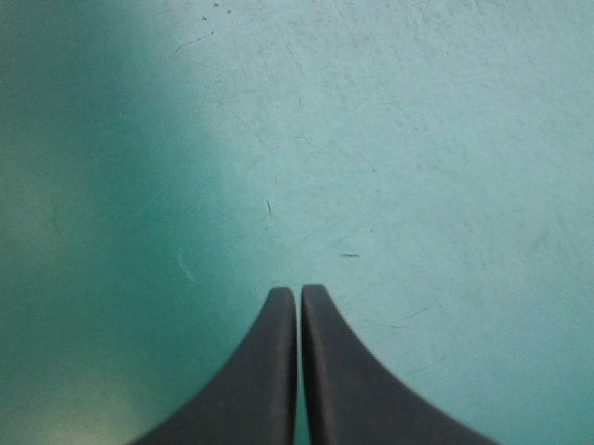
Distance between the spot at pixel 88,312 and the spot at pixel 55,282 please
Use millimetres. A rough figure will do.

25

Distance between the spot at pixel 67,88 and the spot at pixel 45,306 please
Use millimetres. A rough figure will do.

128

Distance between the spot at pixel 490,217 and the spot at pixel 583,389 please
Use millimetres. A rough figure will do.

91

Give the depth of the spot at pixel 44,269 relative to the camera. Use millimetres. A rough figure will do.

238

